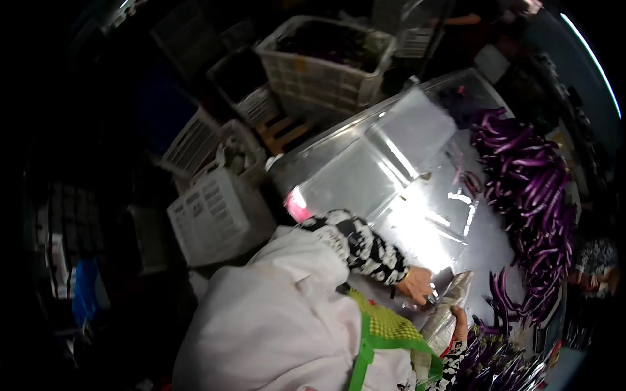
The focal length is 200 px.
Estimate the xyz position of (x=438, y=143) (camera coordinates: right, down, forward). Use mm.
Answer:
(376, -170, 572)

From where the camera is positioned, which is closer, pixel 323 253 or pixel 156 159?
pixel 323 253

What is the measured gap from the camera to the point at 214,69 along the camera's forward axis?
1.14m

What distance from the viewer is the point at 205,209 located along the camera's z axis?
800mm

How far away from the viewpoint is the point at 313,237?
0.25 m

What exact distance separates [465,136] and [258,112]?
128.2cm

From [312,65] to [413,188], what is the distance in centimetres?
65.1

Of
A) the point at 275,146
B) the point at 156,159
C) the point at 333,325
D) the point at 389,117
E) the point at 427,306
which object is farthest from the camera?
the point at 275,146

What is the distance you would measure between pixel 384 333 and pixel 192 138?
123.8 centimetres

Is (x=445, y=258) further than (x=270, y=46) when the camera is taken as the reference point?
No

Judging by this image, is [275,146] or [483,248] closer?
[483,248]

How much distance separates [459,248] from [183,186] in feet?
5.16

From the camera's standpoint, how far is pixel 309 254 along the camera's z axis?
201mm

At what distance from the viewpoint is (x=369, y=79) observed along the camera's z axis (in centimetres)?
73.7

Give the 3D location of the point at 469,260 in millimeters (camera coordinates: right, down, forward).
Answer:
(478, 215, 507)

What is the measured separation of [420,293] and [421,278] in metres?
0.04

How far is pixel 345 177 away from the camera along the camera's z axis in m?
0.54

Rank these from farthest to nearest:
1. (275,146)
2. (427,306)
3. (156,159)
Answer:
(275,146) > (156,159) > (427,306)

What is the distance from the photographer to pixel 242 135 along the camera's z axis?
119.3cm

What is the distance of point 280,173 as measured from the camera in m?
0.56

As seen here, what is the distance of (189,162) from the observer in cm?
105.3

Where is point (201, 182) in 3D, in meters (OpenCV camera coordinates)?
(-0.563, -0.060, 0.799)

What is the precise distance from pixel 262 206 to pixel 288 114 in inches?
26.17
